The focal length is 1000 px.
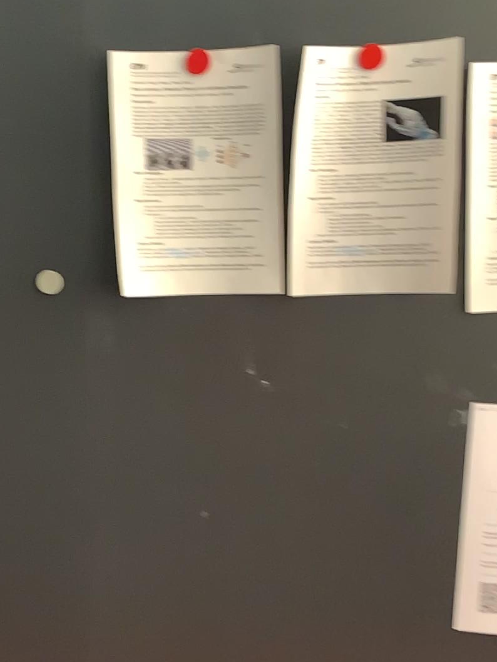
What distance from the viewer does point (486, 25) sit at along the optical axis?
1.23 meters

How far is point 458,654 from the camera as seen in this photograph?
4.33 ft

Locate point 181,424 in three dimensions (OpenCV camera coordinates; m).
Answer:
(-0.09, 0.12, 1.29)

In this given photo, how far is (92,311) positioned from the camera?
1271 mm

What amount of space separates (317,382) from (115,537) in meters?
0.33

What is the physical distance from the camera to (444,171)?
47.6 inches

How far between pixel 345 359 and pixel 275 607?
341 millimetres

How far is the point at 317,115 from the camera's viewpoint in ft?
4.00

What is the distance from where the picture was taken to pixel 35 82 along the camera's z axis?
1.23 meters

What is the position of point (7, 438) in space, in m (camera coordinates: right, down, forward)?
(-0.31, 0.14, 1.29)

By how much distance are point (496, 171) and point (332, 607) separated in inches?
23.4

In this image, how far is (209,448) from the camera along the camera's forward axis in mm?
1291

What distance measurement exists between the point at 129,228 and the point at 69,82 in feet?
0.63

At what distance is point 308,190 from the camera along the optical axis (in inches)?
48.3

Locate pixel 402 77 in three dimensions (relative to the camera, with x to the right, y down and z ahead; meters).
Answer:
(0.18, -0.30, 1.22)

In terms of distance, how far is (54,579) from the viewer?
132 cm
